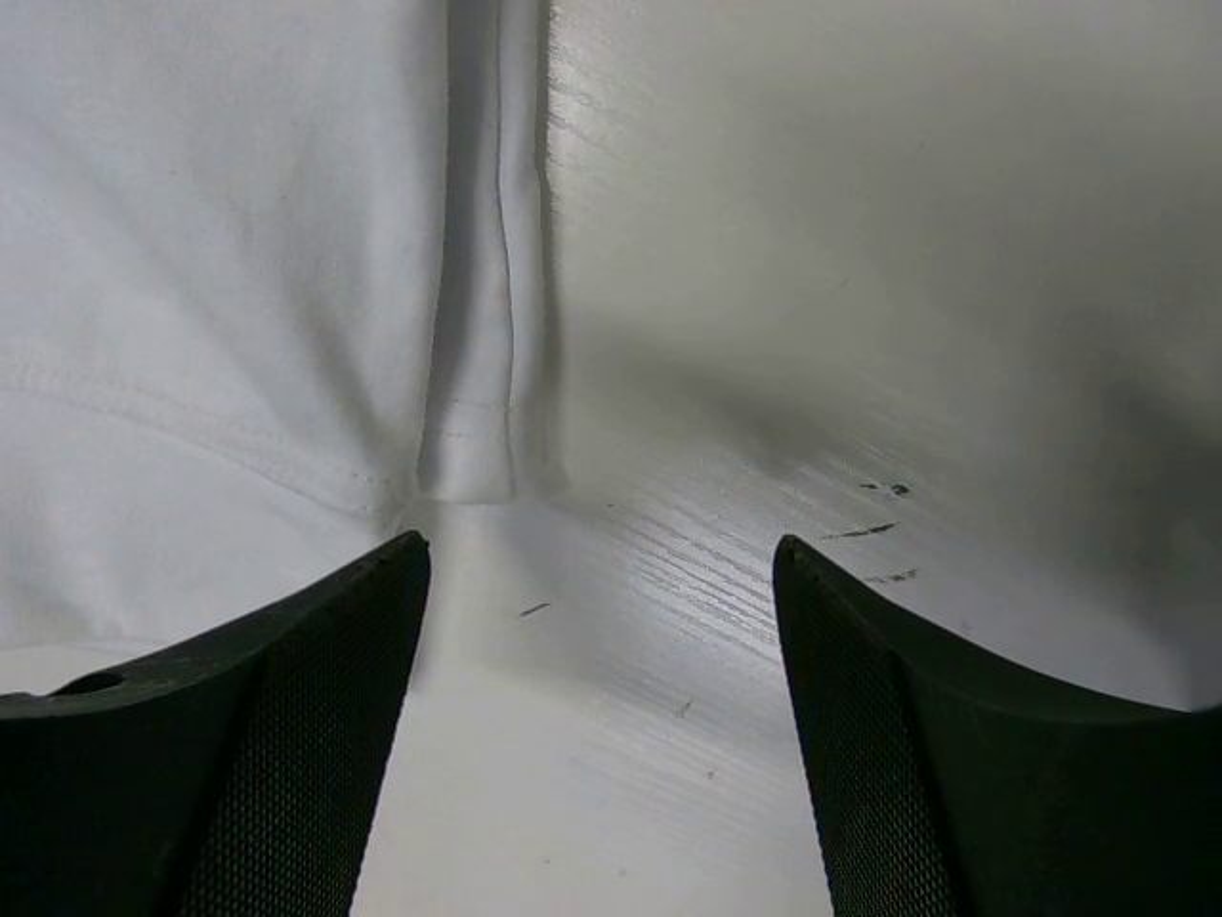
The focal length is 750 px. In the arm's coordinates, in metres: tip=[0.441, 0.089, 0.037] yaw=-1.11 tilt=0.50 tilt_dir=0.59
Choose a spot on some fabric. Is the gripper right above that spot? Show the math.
Fabric: pixel (273, 266)
Going straight down, the gripper lands at: (610, 498)
Gap right in the image ≈ -0.067 m
Gap up in the image ≈ 0.052 m
Image right, in the arm's axes = (cos(yaw), sin(yaw)) = (cos(-1.11), sin(-1.11)) = (0.445, -0.896)
Image up, in the arm's axes = (-sin(yaw), cos(yaw)) = (0.896, 0.445)
Move = gap right × image right + gap up × image up = -0.067 × (0.445, -0.896) + 0.052 × (0.896, 0.445) = (0.017, 0.083) m
New position = tip + move = (0.441, 0.089) + (0.017, 0.083) = (0.458, 0.172) m
Length of the move = √(0.017² + 0.083²) = 0.085 m
Lined up (within 0.02 m)? 0.085 ≥ 0.02, so no
